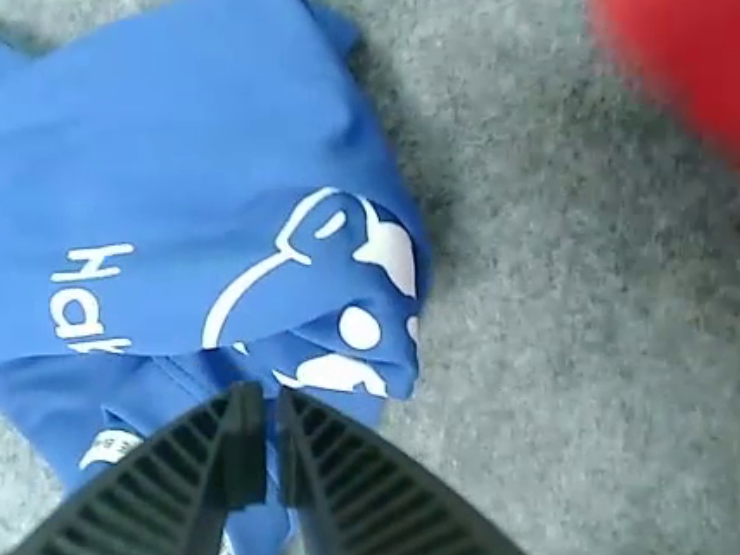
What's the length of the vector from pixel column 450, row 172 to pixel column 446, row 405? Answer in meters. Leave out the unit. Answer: 0.075
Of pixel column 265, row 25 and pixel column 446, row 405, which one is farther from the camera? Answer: pixel column 446, row 405
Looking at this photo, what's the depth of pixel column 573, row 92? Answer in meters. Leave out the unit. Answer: 0.248
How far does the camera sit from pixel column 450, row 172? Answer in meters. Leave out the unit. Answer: 0.251
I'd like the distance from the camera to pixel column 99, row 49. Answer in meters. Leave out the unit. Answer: 0.220
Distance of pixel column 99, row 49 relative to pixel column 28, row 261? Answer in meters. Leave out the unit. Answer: 0.065
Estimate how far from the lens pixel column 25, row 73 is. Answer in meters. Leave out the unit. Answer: 0.223
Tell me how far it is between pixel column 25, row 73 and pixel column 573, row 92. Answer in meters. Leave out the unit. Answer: 0.166
